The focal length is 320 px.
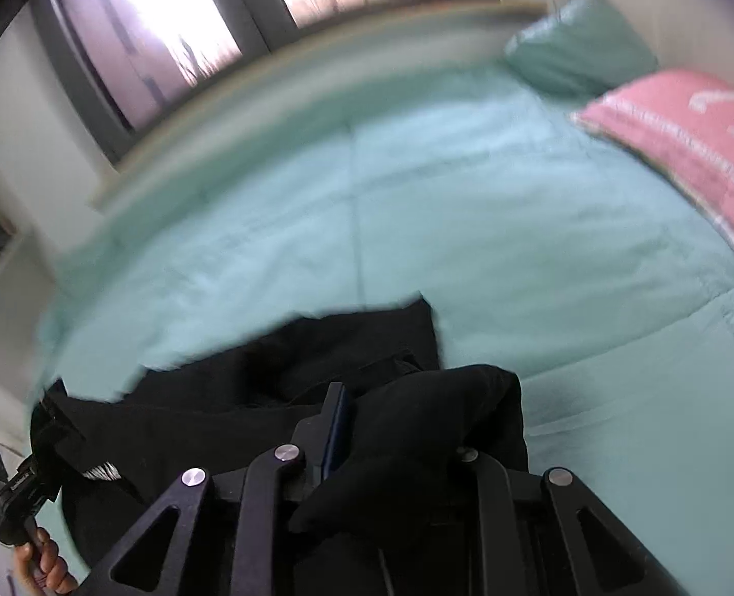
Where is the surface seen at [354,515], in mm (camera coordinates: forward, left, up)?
(62, 3, -52)

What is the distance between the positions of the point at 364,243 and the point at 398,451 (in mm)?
370

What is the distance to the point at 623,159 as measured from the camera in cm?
33.8

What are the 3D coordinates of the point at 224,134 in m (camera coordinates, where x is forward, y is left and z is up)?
(0.707, 0.386, 0.446)

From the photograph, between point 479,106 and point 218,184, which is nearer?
point 479,106

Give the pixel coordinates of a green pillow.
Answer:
(582, 45)

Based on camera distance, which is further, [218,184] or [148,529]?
[218,184]

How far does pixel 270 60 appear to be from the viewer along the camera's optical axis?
0.609 m

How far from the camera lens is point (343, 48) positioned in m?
0.616

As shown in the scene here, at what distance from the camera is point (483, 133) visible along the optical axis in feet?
1.633

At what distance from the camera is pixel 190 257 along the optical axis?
58.5 centimetres

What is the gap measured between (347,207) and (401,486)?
0.473 m

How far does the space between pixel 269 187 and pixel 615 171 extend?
646mm

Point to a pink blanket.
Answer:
(714,152)

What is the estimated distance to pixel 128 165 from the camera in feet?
2.268

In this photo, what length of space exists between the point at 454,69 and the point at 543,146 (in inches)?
16.36

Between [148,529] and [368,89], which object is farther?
[368,89]

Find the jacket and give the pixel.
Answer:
(305, 361)

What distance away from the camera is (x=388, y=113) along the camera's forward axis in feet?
2.131

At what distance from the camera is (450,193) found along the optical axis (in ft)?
1.408
